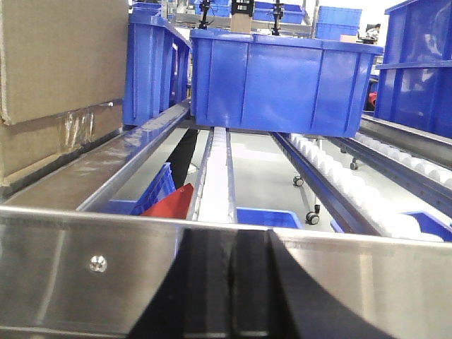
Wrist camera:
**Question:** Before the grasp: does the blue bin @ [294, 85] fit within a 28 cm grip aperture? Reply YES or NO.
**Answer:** YES

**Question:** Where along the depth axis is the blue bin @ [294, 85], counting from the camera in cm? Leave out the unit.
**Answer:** 65.2

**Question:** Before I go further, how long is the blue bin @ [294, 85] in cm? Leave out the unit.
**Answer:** 33.1

